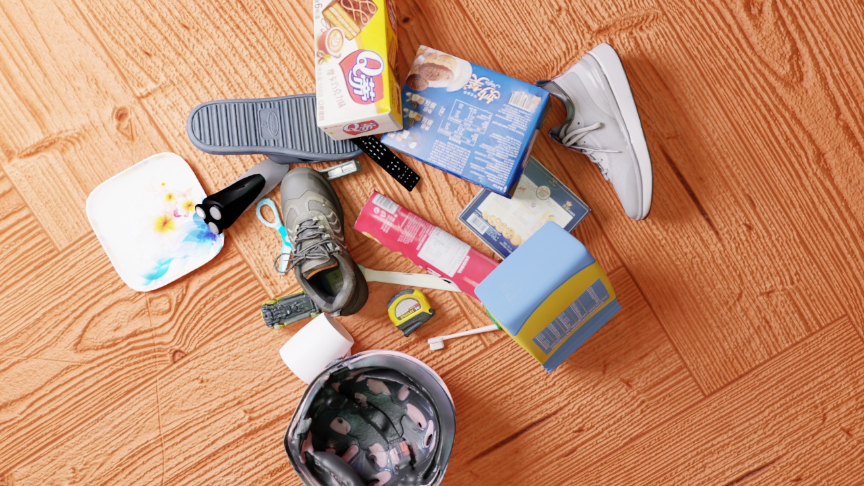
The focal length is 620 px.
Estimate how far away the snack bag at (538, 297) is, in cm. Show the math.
Opposite edges: (507, 333), (592, 255)
Real size across the line of sight ≈ 16.8 cm
Size in the image = √((592 − 507)² + (333 − 255)²) = 115 px
Distance from the camera = focal length × real size / size in the image = 620 × 16.8 / 115 = 90.6 cm
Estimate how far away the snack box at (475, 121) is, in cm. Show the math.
Opposite edges: (401, 91), (533, 145)
Real size across the line of sight ≈ 20.7 cm
Size in the image = √((533 − 401)² + (145 − 91)²) = 143 px
Distance from the camera = focal length × real size / size in the image = 620 × 20.7 / 143 = 89.7 cm
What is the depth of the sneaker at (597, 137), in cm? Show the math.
Opposite edges: (592, 49), (642, 219)
Real size across the line of sight ≈ 26.3 cm
Size in the image = √((642 − 592)² + (219 − 49)²) = 177 px
Distance from the camera = focal length × real size / size in the image = 620 × 26.3 / 177 = 92.1 cm
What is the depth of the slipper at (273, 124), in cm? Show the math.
Opposite edges: (202, 151), (352, 141)
Real size across the line of sight ≈ 22.3 cm
Size in the image = √((352 − 202)² + (151 − 141)²) = 150 px
Distance from the camera = focal length × real size / size in the image = 620 × 22.3 / 150 = 92.2 cm
